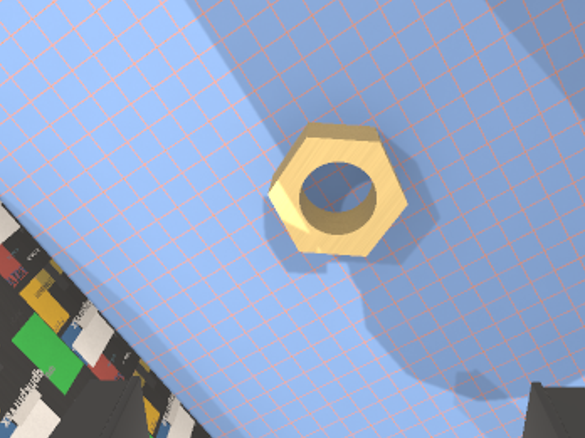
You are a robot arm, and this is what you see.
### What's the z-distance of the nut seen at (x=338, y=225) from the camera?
20.6 centimeters

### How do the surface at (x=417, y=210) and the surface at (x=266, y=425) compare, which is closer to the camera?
the surface at (x=417, y=210)

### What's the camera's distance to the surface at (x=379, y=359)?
24.0 centimeters

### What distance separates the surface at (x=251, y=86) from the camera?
20.3 centimeters

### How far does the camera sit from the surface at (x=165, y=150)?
21.3 centimeters

